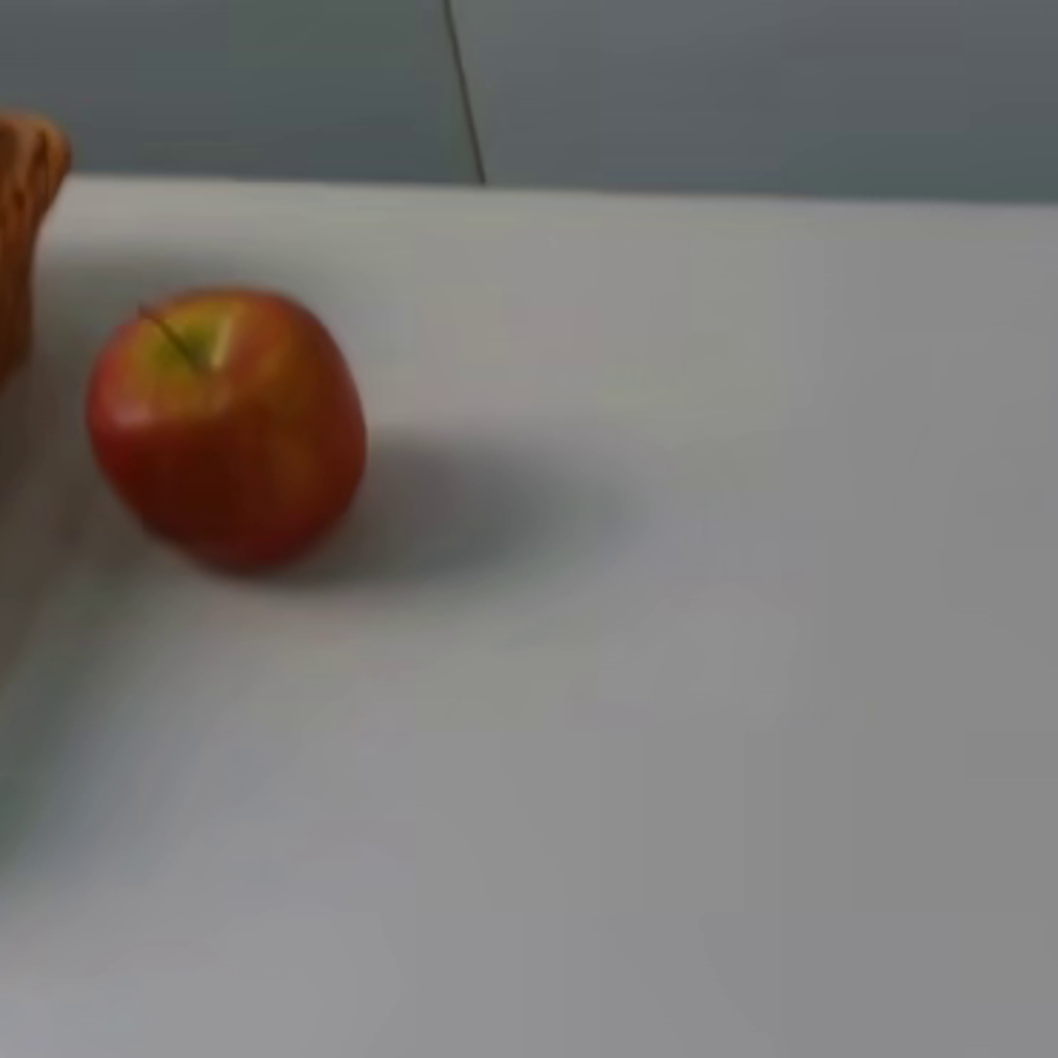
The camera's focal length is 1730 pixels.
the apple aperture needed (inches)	3
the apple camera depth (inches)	20
